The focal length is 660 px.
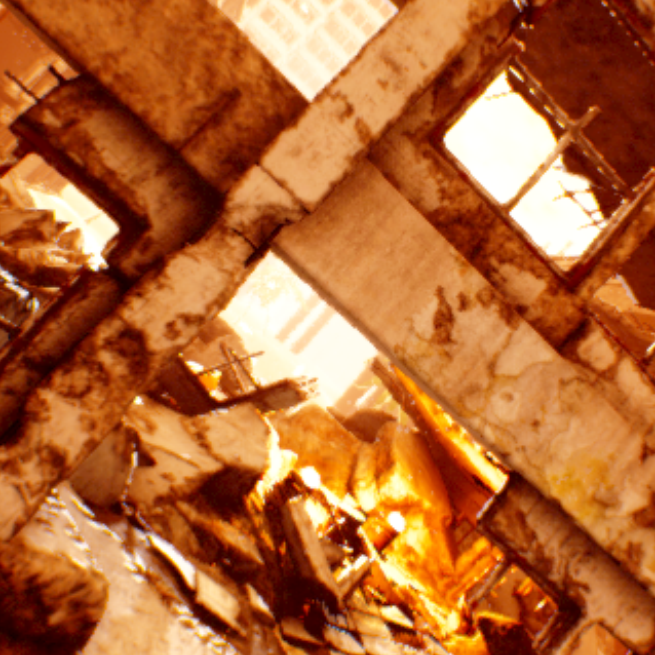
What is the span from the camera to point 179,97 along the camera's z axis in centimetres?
326

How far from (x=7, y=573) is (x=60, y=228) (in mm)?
6876

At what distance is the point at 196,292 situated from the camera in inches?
131

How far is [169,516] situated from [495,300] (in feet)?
15.5

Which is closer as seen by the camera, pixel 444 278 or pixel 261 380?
pixel 444 278

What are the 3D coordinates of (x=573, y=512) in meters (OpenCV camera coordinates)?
(1.54, 1.13, 4.06)

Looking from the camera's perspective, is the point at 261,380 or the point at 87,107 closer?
the point at 87,107

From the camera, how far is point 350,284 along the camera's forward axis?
3.57 meters

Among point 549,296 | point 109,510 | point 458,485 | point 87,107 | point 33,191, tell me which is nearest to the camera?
point 87,107

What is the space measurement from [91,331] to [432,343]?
5.92ft

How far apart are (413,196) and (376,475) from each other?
13884 mm

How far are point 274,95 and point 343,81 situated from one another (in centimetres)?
37

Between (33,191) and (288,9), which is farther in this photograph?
(288,9)

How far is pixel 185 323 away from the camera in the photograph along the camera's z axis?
11.1 feet

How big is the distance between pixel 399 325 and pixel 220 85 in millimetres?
1580

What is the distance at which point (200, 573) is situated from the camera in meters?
5.95

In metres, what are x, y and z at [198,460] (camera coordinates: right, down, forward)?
(-1.49, 1.54, 8.02)

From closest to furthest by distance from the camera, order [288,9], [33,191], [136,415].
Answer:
[136,415], [33,191], [288,9]

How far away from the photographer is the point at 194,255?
3.31 meters

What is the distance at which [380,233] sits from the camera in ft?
11.7

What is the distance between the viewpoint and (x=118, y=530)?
5.70 m

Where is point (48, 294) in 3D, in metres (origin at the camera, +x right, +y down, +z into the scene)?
(-3.05, -0.40, 7.51)

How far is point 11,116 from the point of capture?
27.8 m
